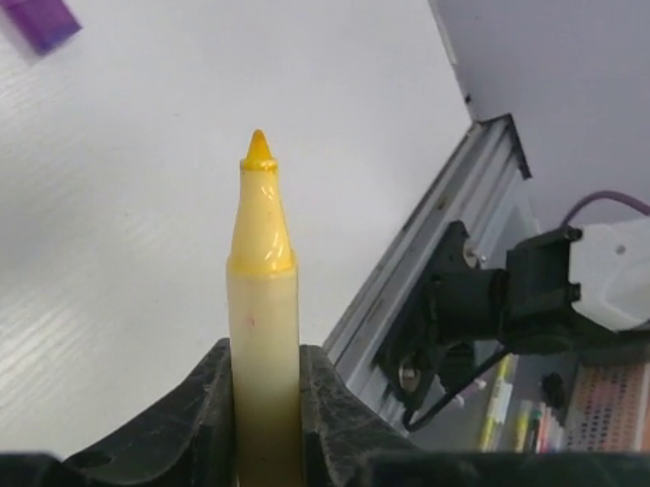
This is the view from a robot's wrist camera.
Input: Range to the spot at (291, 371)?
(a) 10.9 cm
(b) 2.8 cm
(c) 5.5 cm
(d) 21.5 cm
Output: (a)
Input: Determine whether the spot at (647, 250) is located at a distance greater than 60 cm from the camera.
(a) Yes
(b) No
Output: (b)
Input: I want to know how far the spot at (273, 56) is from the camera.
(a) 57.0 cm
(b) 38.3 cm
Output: (b)
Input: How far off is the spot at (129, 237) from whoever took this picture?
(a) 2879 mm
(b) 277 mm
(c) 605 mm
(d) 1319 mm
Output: (b)
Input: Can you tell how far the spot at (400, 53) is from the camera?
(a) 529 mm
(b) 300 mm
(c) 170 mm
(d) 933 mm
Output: (a)
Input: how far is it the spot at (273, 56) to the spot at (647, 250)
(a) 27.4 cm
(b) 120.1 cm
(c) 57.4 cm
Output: (a)
